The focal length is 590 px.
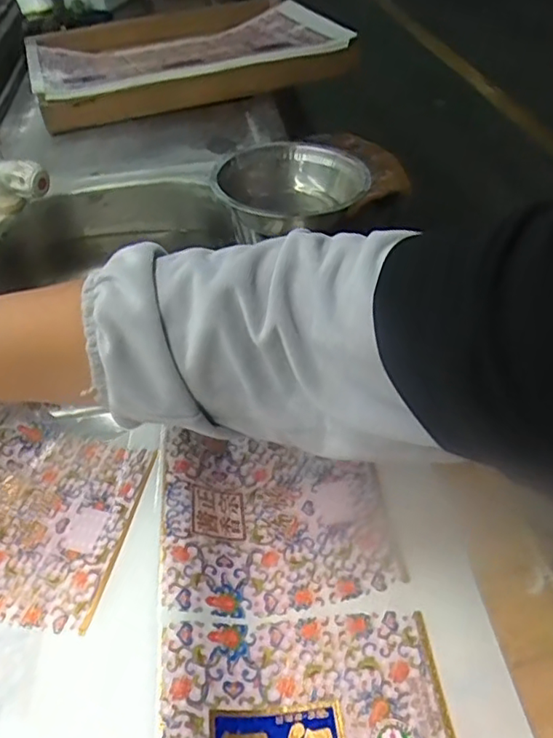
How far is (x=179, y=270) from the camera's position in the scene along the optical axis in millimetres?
294

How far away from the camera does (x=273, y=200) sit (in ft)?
2.18

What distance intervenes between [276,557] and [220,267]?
0.18m

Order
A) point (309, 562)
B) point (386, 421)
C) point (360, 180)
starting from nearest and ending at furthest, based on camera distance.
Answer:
point (386, 421), point (309, 562), point (360, 180)

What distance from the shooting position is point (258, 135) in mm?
852

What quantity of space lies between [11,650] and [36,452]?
0.455ft

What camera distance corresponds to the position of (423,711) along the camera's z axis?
29.3 cm

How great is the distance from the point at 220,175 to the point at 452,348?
17.99 inches

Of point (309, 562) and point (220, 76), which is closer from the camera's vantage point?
point (309, 562)

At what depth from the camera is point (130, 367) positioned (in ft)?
0.95

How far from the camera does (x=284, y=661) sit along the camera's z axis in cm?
31.5

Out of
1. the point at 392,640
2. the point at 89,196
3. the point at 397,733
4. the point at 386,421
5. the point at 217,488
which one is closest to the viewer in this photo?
the point at 386,421

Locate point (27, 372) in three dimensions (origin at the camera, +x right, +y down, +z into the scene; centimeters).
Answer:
(-13.4, 0.2, 31.4)

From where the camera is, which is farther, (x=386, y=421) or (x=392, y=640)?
(x=392, y=640)

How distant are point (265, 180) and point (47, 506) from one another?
1.480 ft

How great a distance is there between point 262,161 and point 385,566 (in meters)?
0.50

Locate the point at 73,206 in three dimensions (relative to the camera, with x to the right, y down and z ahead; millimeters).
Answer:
(-263, -211, 761)

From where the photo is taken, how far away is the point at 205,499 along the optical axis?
14.87 inches

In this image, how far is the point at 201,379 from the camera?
29.8 centimetres

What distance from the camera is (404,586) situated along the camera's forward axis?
33.7 cm

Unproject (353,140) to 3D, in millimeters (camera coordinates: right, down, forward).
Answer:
(197, -579, 1485)

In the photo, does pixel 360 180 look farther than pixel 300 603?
Yes

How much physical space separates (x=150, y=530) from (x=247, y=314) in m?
0.16
